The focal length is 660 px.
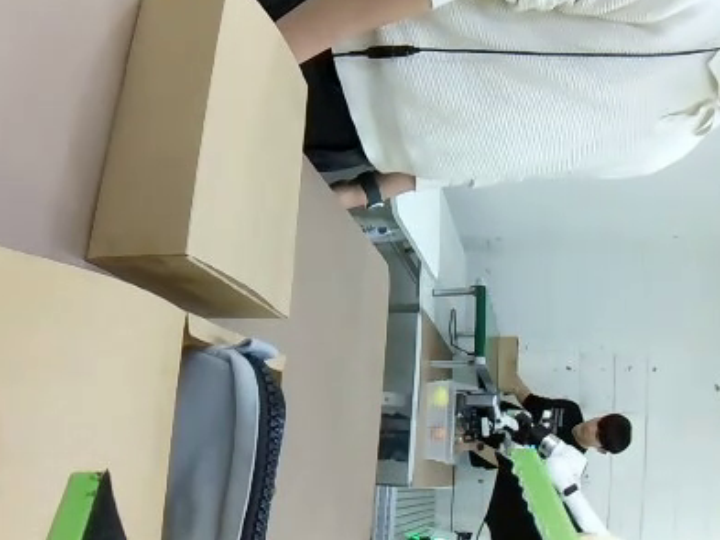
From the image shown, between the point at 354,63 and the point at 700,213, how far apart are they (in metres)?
3.00

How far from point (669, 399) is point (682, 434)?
195 millimetres

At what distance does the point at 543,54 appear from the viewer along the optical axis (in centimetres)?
78.0

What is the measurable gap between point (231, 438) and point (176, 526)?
72mm

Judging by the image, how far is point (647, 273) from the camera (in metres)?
3.47

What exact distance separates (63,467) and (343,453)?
0.75 meters

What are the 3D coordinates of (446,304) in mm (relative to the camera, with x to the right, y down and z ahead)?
(315, 124, 2407)

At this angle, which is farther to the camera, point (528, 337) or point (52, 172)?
point (528, 337)

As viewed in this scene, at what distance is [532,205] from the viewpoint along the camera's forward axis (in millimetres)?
3508

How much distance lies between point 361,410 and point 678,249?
2.97m

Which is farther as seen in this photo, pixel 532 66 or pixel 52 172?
pixel 532 66

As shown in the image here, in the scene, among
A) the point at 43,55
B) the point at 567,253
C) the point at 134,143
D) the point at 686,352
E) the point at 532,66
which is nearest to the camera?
the point at 43,55

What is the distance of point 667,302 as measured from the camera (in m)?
3.38

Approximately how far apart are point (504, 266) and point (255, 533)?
3456mm

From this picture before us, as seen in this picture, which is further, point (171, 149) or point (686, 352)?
point (686, 352)

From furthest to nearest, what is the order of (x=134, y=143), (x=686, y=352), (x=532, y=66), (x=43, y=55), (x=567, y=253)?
(x=567, y=253), (x=686, y=352), (x=532, y=66), (x=134, y=143), (x=43, y=55)

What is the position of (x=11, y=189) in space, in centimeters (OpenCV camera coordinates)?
(-21.7, -5.3, 37.6)

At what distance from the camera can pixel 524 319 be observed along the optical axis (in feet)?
11.74

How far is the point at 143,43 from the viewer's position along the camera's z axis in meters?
0.49

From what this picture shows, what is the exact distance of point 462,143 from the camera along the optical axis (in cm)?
87.9

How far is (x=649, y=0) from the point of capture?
2.333 ft

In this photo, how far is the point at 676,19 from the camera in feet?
2.35

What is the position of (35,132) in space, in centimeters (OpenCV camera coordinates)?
(-21.2, -9.4, 39.7)
